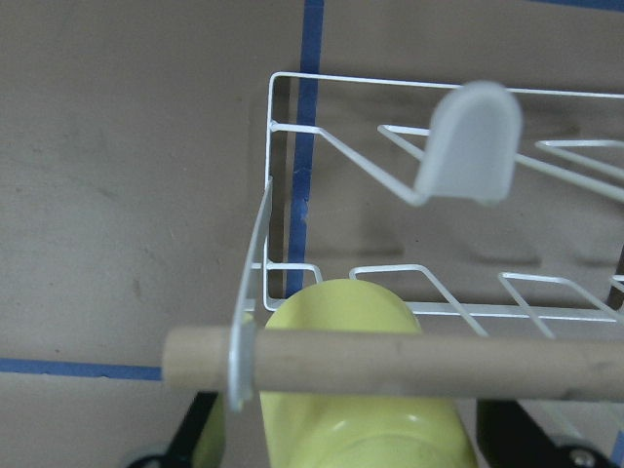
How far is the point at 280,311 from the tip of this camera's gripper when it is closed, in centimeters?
4.6

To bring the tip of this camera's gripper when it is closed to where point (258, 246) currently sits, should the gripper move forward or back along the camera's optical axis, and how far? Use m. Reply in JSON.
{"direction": "forward", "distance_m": 0.100}

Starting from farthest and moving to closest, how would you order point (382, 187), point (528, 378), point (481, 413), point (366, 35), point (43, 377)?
1. point (43, 377)
2. point (382, 187)
3. point (366, 35)
4. point (481, 413)
5. point (528, 378)

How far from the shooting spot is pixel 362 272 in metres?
0.271

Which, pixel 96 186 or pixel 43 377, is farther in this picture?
pixel 43 377

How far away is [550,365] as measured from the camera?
9.3cm

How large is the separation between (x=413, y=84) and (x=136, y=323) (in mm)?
213

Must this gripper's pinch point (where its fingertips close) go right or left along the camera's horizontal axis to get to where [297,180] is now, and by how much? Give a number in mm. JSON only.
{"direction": "left", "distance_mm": 21}

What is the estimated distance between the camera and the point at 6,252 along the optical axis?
26.1 cm

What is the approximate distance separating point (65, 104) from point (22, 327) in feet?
0.451

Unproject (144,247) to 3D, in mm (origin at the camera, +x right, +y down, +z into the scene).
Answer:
(-98, 8, 263)

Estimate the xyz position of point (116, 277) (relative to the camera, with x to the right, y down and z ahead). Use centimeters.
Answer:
(-11.7, 2.6, 26.8)

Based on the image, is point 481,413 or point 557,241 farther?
point 557,241

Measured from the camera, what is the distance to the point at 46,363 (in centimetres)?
28.2

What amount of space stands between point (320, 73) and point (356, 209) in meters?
0.076

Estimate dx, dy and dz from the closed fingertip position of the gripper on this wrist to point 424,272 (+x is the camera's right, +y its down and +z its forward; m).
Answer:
(0.054, -0.035, 0.111)

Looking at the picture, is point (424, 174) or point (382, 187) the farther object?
point (382, 187)

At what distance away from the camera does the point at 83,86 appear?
0.782 ft

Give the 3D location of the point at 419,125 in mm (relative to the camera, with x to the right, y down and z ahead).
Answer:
(58, -59, 248)

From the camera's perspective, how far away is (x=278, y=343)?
0.300ft

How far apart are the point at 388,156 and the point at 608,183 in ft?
0.428

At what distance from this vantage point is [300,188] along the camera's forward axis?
0.256 meters

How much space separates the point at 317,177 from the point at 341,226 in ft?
0.105

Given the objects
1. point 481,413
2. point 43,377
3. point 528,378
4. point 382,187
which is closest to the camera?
point 528,378

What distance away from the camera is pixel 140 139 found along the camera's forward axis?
0.810 feet

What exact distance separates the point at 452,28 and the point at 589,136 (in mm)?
98

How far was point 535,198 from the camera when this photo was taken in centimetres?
26.3
